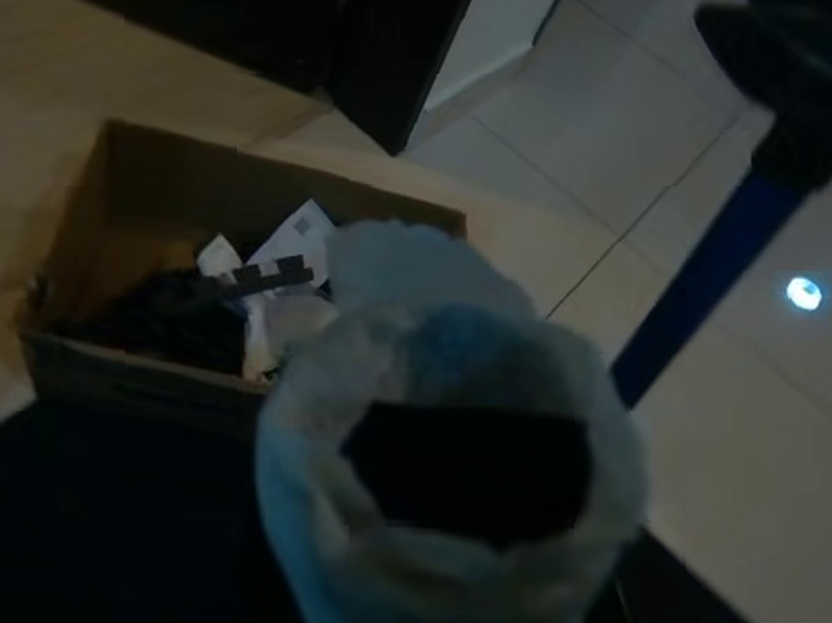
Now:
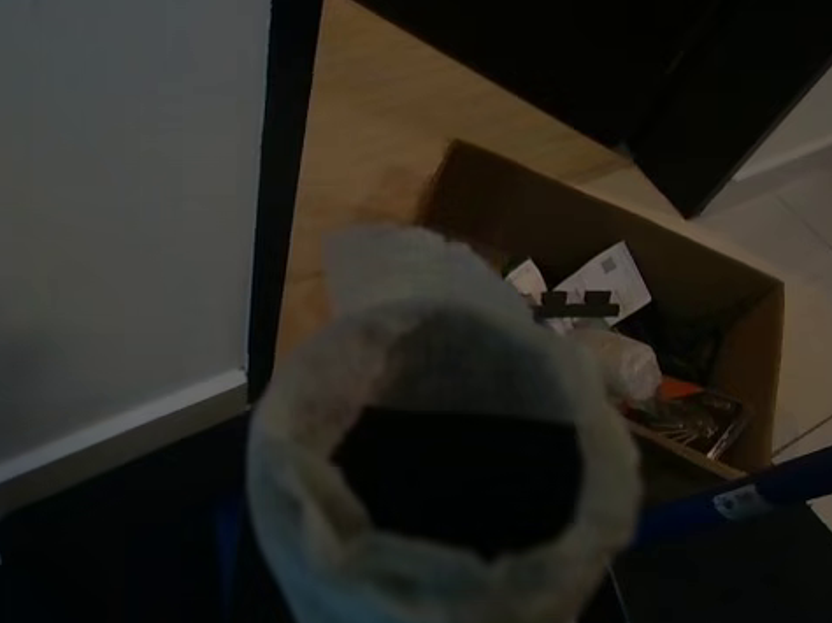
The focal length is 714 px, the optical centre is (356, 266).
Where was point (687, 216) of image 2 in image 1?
[393, 153]
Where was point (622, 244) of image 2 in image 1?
[311, 202]
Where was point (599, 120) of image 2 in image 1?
[290, 67]
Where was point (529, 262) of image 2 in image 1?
[220, 238]
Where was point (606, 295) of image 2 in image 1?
[299, 260]
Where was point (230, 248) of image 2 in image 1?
out of view
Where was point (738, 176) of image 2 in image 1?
[428, 105]
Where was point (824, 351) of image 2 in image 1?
[530, 264]
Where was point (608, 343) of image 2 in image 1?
[303, 311]
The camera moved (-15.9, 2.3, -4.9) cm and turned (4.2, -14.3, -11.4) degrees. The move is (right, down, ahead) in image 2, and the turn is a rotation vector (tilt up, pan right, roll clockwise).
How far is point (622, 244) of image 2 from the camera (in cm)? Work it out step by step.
Match in image 1: (311, 202)
Lens distortion: small
With the camera's turn undone = (311, 202) rotated by (-4.2, 14.3, 11.4) degrees = (498, 264)
Parallax in x = 498 - 622 = -124 px
Pixels from centre = 498 - 356 = 142 px
Depth = (focal length × move right - pixels from centre × move ahead) / parallax = (714 × (-15.9) - 142 × (-4.9)) / (-124) = (-11352.6 - (-695.8)) / (-124) = -10656.8 / (-124) = 85.9 cm
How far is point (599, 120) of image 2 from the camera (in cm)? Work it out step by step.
Match in image 1: (290, 67)
Lens distortion: small
With the camera's turn undone = (290, 67) rotated by (-4.2, 14.3, 11.4) degrees = (503, 129)
Parallax in x = 503 - 599 = -96 px
Pixels from centre = 503 - 356 = 147 px
Depth = (focal length × move right - pixels from centre × move ahead) / parallax = (714 × (-15.9) - 147 × (-4.9)) / (-96) = (-11352.6 - (-720.3)) / (-96) = -10632.3 / (-96) = 110.8 cm
